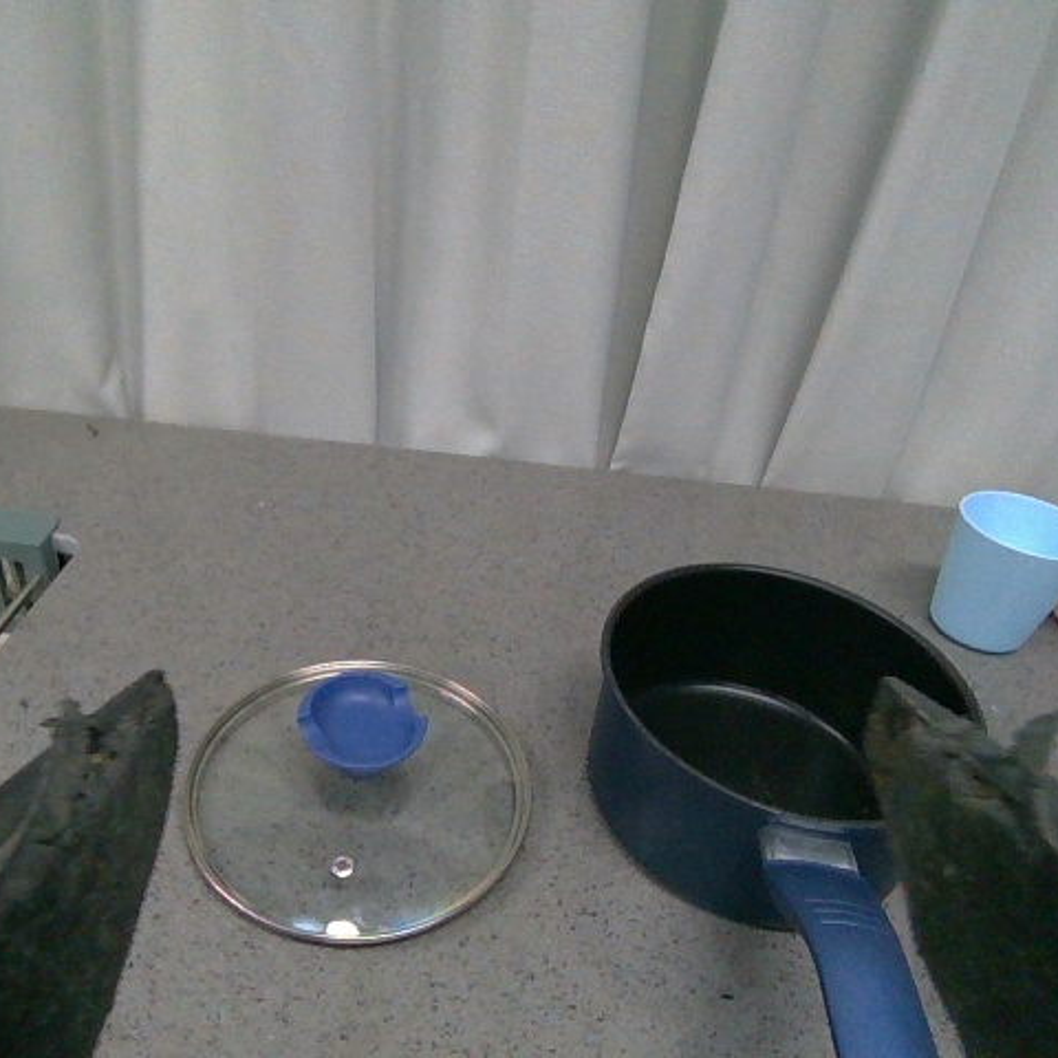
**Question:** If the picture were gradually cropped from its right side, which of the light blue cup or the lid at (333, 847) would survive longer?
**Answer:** the lid

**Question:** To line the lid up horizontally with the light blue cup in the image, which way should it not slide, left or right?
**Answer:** left

